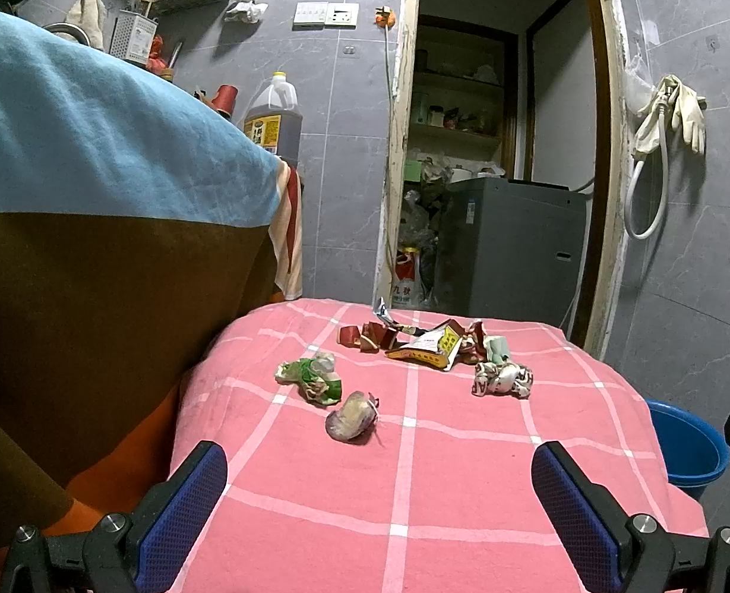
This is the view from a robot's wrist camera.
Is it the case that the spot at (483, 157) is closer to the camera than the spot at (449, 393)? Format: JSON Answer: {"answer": false}
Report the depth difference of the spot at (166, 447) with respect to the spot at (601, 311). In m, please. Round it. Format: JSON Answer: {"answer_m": -0.72}
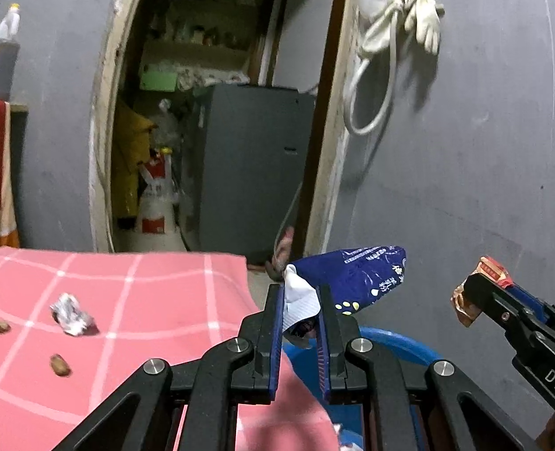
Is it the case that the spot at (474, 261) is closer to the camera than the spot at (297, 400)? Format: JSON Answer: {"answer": false}
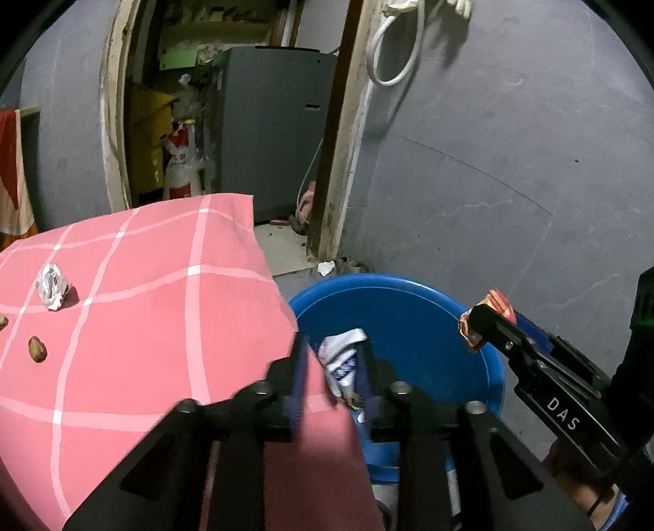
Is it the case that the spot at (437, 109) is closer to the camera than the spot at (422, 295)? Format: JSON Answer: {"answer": false}
